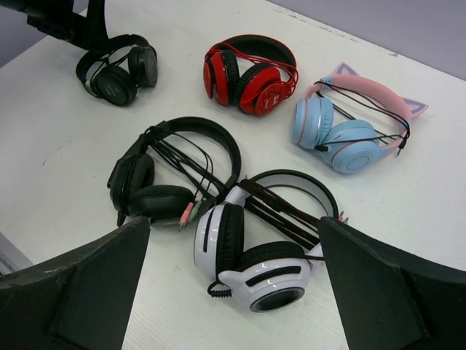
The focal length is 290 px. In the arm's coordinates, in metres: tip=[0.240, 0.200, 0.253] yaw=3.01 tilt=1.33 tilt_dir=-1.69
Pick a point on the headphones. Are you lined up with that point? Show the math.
Headphones: at (259, 90)
Spot straight below the gripper: (239, 277)
Error right in the image ≈ 0.034 m
Error up in the image ≈ 0.283 m
Image right, in the arm's axes = (cos(yaw), sin(yaw)) = (cos(3.01), sin(3.01)) = (-0.991, 0.131)
Image up, in the arm's axes = (-sin(yaw), cos(yaw)) = (-0.131, -0.991)
Move = error right × image right + error up × image up = 0.034 × (-0.991, 0.131) + 0.283 × (-0.131, -0.991) = (-0.071, -0.276) m
Goal = tip + move = (0.240, 0.200) + (-0.071, -0.276) = (0.169, -0.076) m
Distance to move = √((-0.071)² + (-0.276)²) = 0.285 m
Lined up (within 0.02 m)? 0.285 ≥ 0.02, so no
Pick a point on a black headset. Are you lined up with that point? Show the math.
Black headset: at (135, 197)
Spot straight below the gripper: (239, 277)
Error right in the image ≈ -0.136 m
Error up in the image ≈ 0.104 m
Image right, in the arm's axes = (cos(yaw), sin(yaw)) = (cos(3.01), sin(3.01)) = (-0.991, 0.131)
Image up, in the arm's axes = (-sin(yaw), cos(yaw)) = (-0.131, -0.991)
Move = error right × image right + error up × image up = -0.136 × (-0.991, 0.131) + 0.104 × (-0.131, -0.991) = (0.121, -0.121) m
Goal = tip + move = (0.240, 0.200) + (0.121, -0.121) = (0.361, 0.079) m
Distance to move = √(0.121² + (-0.121)²) = 0.171 m
Lined up (within 0.02 m)? 0.171 ≥ 0.02, so no
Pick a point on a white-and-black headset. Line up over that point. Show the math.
White-and-black headset: at (267, 276)
Spot straight below the gripper: (239, 277)
Error right in the image ≈ 0.030 m
Error up in the image ≈ 0.001 m
Image right, in the arm's axes = (cos(yaw), sin(yaw)) = (cos(3.01), sin(3.01)) = (-0.991, 0.131)
Image up, in the arm's axes = (-sin(yaw), cos(yaw)) = (-0.131, -0.991)
Move = error right × image right + error up × image up = 0.030 × (-0.991, 0.131) + 0.001 × (-0.131, -0.991) = (-0.030, 0.003) m
Goal = tip + move = (0.240, 0.200) + (-0.030, 0.003) = (0.210, 0.203) m
Distance to move = √((-0.030)² + 0.003²) = 0.030 m
Already lined up (within 0.02 m)? 0.030 ≥ 0.02, so no
